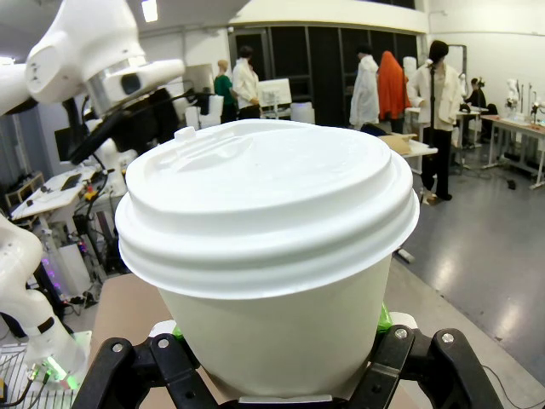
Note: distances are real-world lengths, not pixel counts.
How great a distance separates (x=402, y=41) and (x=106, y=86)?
8.005m

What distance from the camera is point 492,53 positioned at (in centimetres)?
458.4

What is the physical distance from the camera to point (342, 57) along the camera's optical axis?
6.204m

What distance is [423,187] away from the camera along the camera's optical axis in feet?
10.632

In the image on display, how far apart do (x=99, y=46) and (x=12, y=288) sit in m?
0.590

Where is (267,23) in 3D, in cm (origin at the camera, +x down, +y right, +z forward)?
(-384.6, -10.3, 557.2)

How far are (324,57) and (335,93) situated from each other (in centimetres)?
85.0

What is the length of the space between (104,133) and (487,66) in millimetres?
7111

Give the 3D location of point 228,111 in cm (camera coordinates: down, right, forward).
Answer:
(-151.0, -66.8, 450.5)

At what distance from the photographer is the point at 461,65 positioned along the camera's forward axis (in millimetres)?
5540

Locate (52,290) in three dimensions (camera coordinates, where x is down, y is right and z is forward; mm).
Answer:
(573, -1600, 1802)

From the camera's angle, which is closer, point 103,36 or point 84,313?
point 103,36

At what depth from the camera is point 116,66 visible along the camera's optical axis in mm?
301

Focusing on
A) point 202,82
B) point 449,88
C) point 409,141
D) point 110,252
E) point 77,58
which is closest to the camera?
point 77,58

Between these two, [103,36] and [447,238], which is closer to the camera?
[103,36]

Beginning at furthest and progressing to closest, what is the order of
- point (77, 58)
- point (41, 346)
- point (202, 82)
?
point (202, 82)
point (41, 346)
point (77, 58)

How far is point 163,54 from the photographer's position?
17.561 feet

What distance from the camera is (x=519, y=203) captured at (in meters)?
2.905

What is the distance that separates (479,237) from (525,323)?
113.0cm

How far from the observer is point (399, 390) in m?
0.451

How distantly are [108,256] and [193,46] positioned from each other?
4962mm

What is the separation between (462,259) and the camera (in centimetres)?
219.6

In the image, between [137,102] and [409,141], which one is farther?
[409,141]
